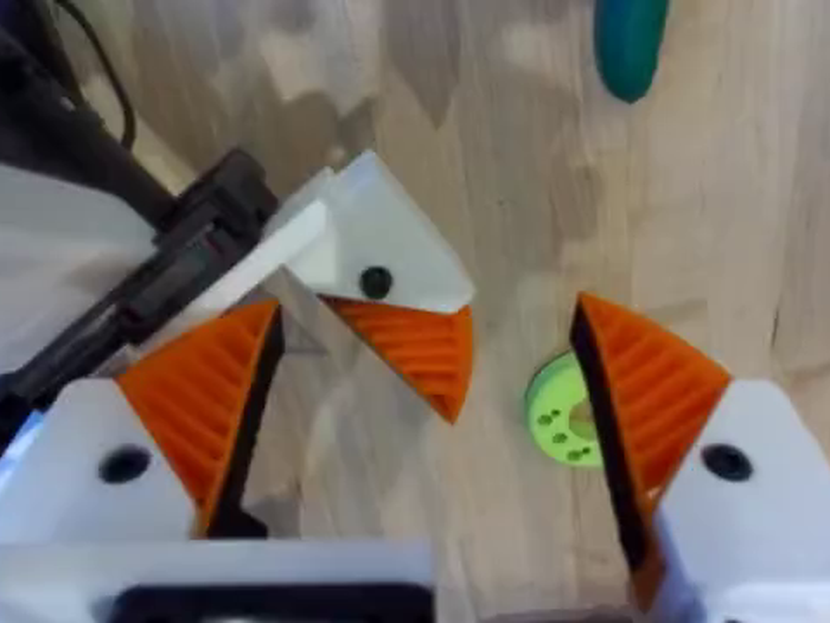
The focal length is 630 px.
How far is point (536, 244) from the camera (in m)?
0.376
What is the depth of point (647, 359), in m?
0.146
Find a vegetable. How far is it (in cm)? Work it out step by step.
Position in the image: (632, 42)
Edges: (595, 51), (657, 51)
Size in pixels = 657 − 595 = 62 px
Real size ≈ 2.9 cm
Distance from the camera = focal length × real size ÷ size in pixels = 630 × 2.9 ÷ 62 = 29.5 cm
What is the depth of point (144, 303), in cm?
17.5
